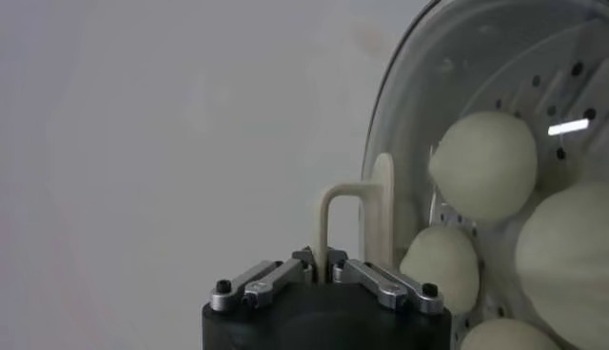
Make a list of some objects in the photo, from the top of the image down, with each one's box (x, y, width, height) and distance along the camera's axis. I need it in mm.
- white bun: [429, 111, 108, 111]; 198 mm
- white bun: [516, 183, 93, 167]; 128 mm
- white bun: [400, 226, 80, 89]; 232 mm

